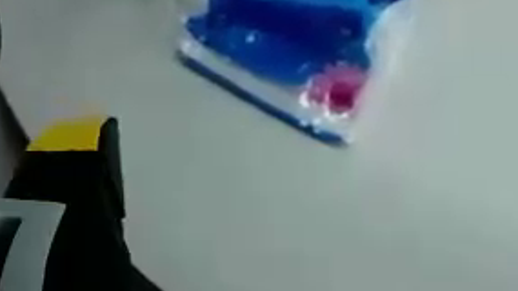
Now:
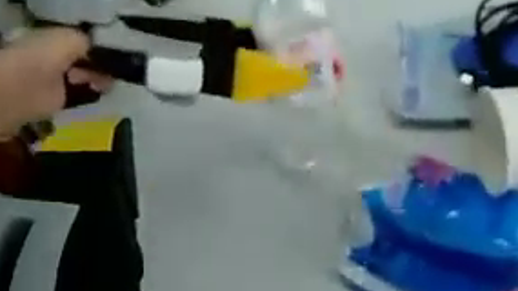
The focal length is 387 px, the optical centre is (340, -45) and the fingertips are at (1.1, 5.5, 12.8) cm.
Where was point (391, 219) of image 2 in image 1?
out of view
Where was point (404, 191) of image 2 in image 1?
out of view
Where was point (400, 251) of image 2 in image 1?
[234, 23]
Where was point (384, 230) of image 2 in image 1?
out of view
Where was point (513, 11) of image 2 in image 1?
out of view
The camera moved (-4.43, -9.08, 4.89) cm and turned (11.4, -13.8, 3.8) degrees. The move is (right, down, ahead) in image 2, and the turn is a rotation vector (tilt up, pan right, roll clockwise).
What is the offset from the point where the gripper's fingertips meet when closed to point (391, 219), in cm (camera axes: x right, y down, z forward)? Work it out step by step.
In image 1: out of view, so can't triangulate
Depth ≈ 18.8 cm
Right of the camera ≈ 3.0 cm
Down from the camera ≈ 15.6 cm
Offset = (right, down, depth) − fingertips = (3.0, 15.6, 18.8) − (1.1, 5.5, 12.8) = (1.9, 10.1, 6.0) cm
Between the fingers? no
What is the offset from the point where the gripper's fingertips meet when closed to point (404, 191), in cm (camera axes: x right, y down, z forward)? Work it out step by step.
In image 1: out of view, so can't triangulate
Depth ≈ 21.4 cm
Right of the camera ≈ 4.2 cm
Down from the camera ≈ 15.3 cm
Offset = (right, down, depth) − fingertips = (4.2, 15.3, 21.4) − (1.1, 5.5, 12.8) = (3.1, 9.8, 8.6) cm
Between the fingers? no
